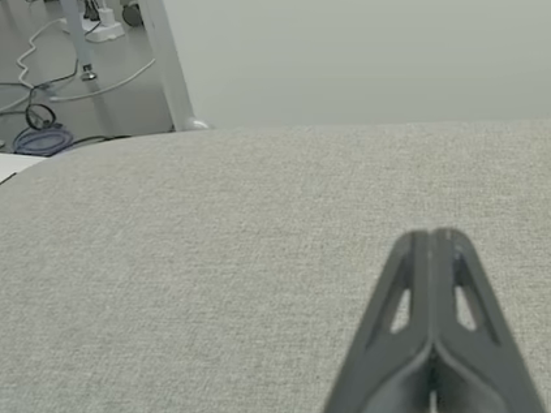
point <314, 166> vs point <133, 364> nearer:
Point <133, 364>.
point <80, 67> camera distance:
1.765 m.
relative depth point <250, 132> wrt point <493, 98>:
-0.166 m.
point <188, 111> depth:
0.811 m.
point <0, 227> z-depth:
0.449 m.
